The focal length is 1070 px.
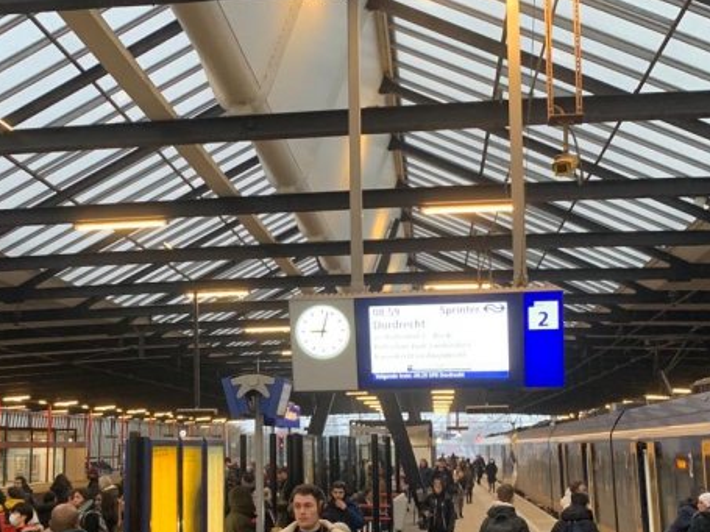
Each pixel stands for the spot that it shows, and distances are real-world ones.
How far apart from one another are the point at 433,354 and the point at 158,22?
8.02 metres

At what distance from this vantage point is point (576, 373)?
5277 cm

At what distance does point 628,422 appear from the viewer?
2076 cm

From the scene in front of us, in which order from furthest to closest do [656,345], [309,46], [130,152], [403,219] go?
[656,345], [403,219], [130,152], [309,46]

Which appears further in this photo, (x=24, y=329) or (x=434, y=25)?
(x=24, y=329)

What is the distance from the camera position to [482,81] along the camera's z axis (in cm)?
1827

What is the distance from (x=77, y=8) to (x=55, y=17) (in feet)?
14.2

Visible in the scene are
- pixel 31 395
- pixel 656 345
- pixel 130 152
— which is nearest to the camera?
pixel 130 152

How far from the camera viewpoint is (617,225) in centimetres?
2404

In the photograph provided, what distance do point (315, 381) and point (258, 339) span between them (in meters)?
35.5

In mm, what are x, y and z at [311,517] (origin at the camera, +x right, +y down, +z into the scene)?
(-278, 1602, 6768)

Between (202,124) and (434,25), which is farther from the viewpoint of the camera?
(434,25)

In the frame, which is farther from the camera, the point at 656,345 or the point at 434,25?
the point at 656,345

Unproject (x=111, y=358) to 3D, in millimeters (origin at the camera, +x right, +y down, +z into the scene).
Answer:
(-9543, 3593, 41138)

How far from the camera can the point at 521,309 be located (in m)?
7.89

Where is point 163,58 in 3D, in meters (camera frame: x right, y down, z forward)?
(-2.75, -2.97, 15.29)

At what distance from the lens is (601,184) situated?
17546mm

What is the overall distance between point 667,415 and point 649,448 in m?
0.79

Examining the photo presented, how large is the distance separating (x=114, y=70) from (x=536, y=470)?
1205 inches

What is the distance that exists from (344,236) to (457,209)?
29.3 feet

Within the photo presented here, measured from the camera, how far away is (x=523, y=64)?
1684cm

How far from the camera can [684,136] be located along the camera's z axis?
1728 centimetres

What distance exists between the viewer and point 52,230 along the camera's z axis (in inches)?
865
